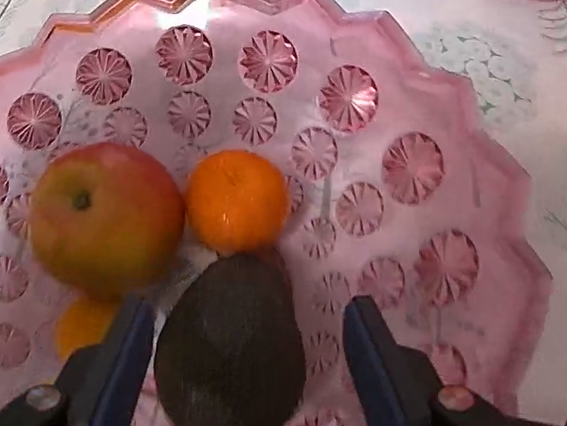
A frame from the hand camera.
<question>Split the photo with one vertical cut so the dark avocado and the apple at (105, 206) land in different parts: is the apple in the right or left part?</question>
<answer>Left</answer>
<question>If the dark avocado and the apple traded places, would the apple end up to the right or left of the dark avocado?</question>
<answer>Right</answer>
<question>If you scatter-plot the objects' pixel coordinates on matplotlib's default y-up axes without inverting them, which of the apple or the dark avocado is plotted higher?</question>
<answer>The dark avocado</answer>
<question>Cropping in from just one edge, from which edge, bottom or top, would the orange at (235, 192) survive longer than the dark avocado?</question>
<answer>Bottom</answer>
